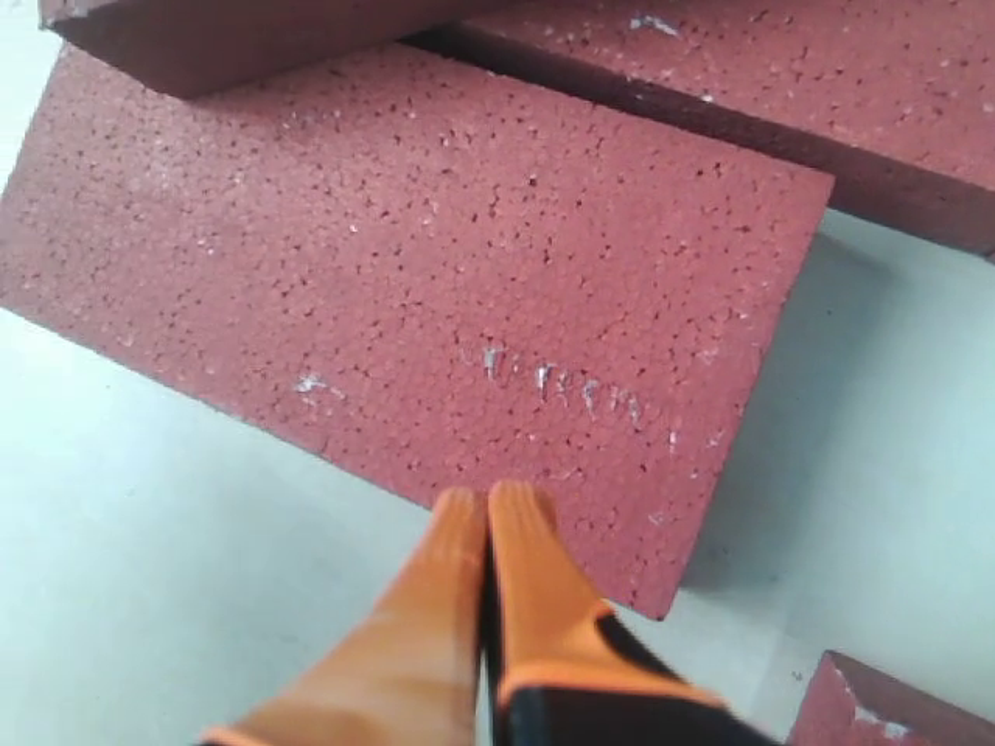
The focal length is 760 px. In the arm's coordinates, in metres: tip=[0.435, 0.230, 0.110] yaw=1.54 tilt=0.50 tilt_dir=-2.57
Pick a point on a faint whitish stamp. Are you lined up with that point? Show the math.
Faint whitish stamp: at (568, 387)
Spot straight below the gripper: (576, 486)
Offset right in the picture ~ -0.003 m
Offset up in the picture ~ 0.025 m
Picture right, in the arm's axes = (cos(yaw), sin(yaw)) = (cos(1.54), sin(1.54)) = (0.031, 1.000)
Picture up, in the arm's axes = (-sin(yaw), cos(yaw)) = (-1.000, 0.031)
Move = offset right * picture right + offset up * picture up = -0.003 * (0.031, 1.000) + 0.025 * (-1.000, 0.031) = (-0.025, -0.002) m
Goal = tip + move = (0.435, 0.230) + (-0.025, -0.002) = (0.410, 0.228) m
Length of the move = sqrt((-0.025)**2 + (-0.002)**2) = 0.025 m
Lined up (within 0.02 m)? 0.025 >= 0.02, so no
